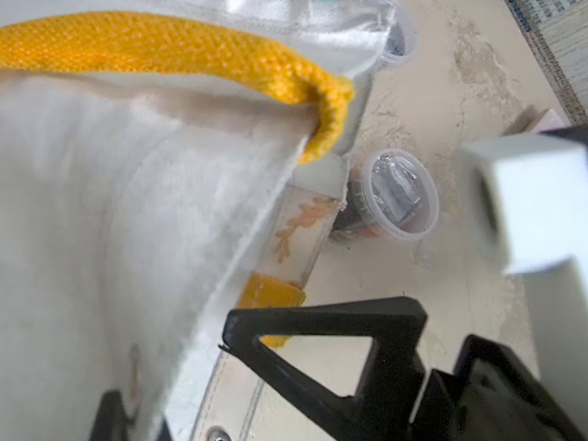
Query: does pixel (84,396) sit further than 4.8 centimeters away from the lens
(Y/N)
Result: Y.
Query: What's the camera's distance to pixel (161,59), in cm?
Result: Estimated at 10.8 centimeters.
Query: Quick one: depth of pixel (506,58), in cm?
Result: Depth: 65.6 centimeters.
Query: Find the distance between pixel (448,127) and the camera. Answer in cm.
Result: It's 56.3 centimeters away.
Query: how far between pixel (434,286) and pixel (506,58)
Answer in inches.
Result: Around 12.4 inches.
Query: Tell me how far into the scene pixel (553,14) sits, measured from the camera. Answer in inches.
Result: 29.7 inches or so.
